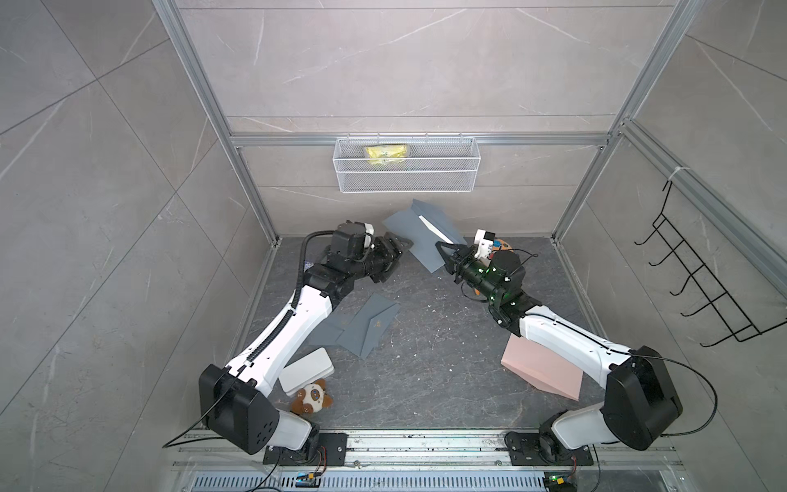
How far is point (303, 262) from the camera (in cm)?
56.6
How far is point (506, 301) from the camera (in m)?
0.657
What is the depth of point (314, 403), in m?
0.799
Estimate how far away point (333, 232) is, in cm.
56.5
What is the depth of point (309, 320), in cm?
50.1
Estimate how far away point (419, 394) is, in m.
0.840
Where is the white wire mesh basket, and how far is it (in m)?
(435, 168), 0.899 m
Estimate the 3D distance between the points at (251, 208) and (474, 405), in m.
1.008
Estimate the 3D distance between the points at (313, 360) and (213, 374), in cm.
45.5
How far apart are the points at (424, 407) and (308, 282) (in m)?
0.514
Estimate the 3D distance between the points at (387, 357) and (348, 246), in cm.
47.3
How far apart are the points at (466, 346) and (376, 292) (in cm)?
35.0
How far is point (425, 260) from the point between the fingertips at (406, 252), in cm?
5.3
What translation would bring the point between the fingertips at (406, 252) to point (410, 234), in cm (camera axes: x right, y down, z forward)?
1.1, -5.0, 3.4
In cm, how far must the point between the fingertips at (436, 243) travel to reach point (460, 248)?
6.8
